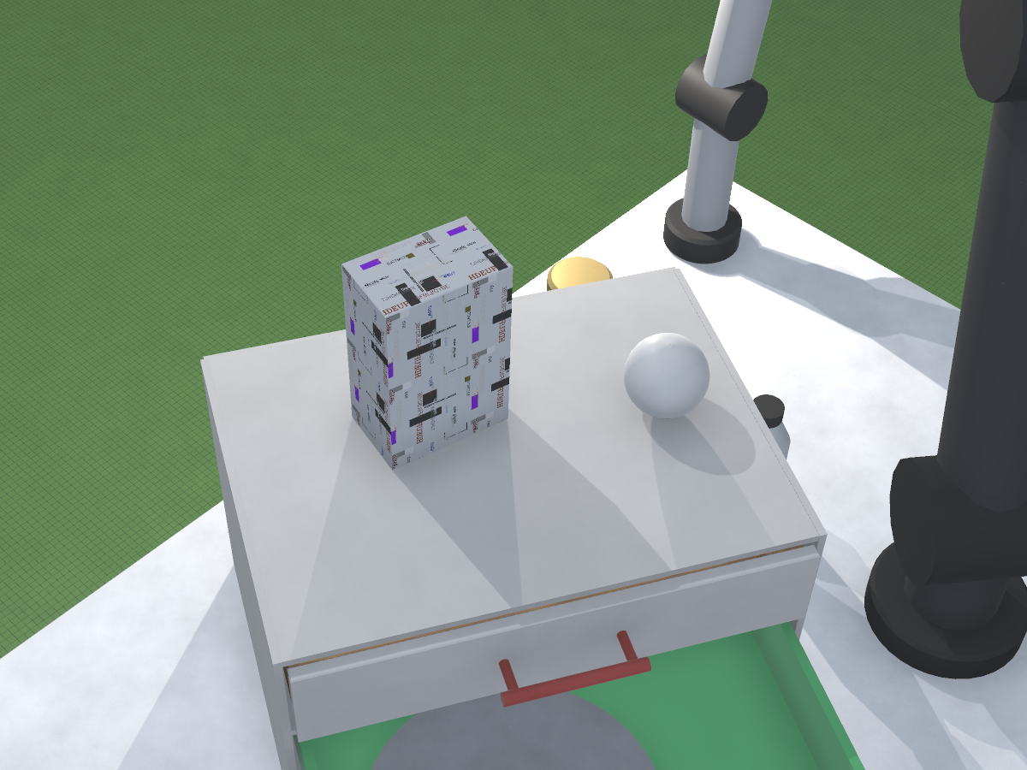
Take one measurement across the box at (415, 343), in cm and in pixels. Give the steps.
True size: about 12.0 cm
Endpoints: (348, 348), (510, 337)
Size in the image = sqrt((510 - 348)^2 + (348 - 337)^2) = 162 px
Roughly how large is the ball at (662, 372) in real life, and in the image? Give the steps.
True size: about 6.5 cm
Endpoints: (628, 356), (705, 394)
Size in the image = sqrt((705 - 628)^2 + (394 - 356)^2) = 86 px
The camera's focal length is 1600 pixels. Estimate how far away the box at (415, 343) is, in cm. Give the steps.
Depth = focal length * true size / size in the image = 1600 * 12.0 / 162 = 118.5 cm
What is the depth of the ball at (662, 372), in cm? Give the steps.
Depth = focal length * true size / size in the image = 1600 * 6.5 / 86 = 120.9 cm
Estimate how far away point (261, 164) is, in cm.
301.6
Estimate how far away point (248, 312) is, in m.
2.738
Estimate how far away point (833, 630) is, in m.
1.451
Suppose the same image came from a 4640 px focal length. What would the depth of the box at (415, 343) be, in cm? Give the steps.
Depth = focal length * true size / size in the image = 4640 * 12.0 / 162 = 343.7 cm
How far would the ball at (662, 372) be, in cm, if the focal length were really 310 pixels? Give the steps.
Depth = focal length * true size / size in the image = 310 * 6.5 / 86 = 23.4 cm
